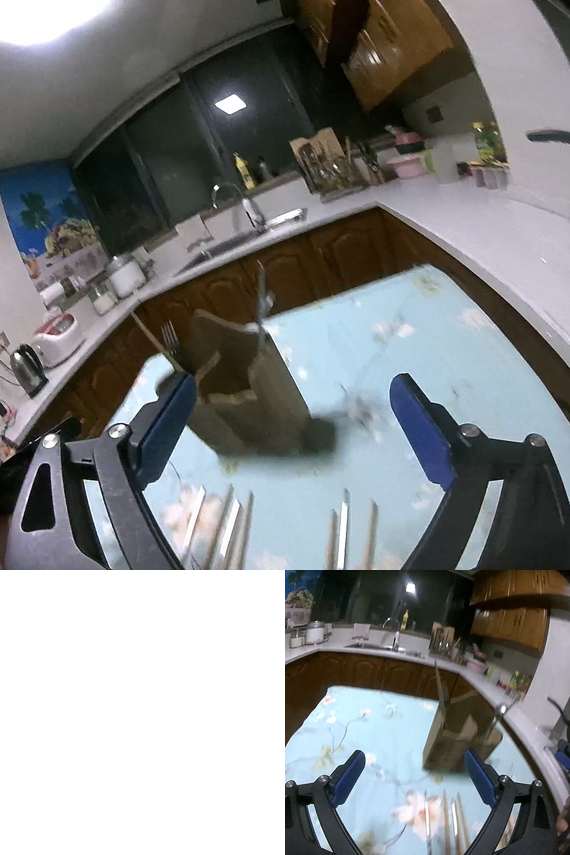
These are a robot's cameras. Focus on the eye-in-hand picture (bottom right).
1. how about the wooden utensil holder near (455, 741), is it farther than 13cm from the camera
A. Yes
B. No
A. Yes
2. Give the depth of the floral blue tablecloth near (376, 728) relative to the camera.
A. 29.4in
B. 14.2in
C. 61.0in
B. 14.2in
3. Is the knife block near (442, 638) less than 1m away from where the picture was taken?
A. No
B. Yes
A. No
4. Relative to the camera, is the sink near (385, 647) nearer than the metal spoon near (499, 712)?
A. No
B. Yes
A. No
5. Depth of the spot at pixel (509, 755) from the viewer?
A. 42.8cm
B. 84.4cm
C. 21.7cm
A. 42.8cm
